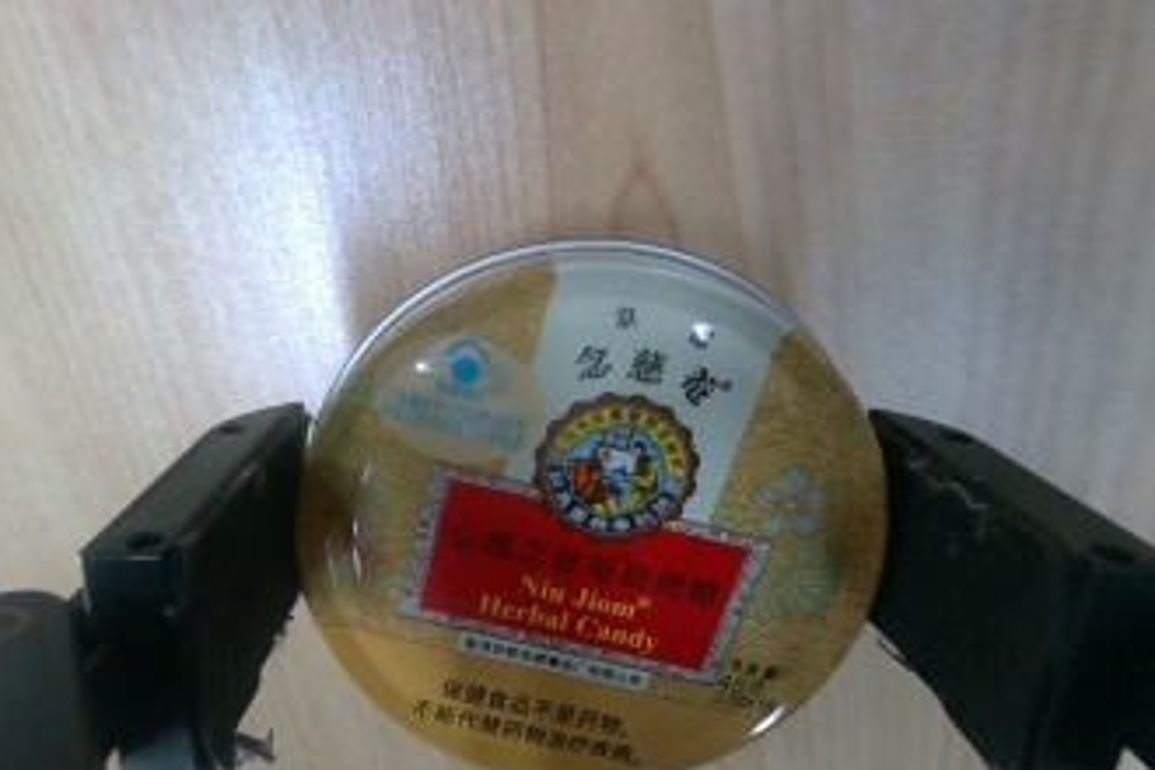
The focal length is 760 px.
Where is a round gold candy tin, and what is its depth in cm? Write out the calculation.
Position in the image: (596, 516)
Edges: (302, 512), (883, 512)
Size in the image = 883 - 302 = 581 px
True size ≈ 6.3 cm
Depth = focal length * true size / size in the image = 760 * 6.3 / 581 = 8.2 cm
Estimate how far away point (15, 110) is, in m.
0.108
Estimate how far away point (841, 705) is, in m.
0.139
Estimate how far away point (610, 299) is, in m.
0.074
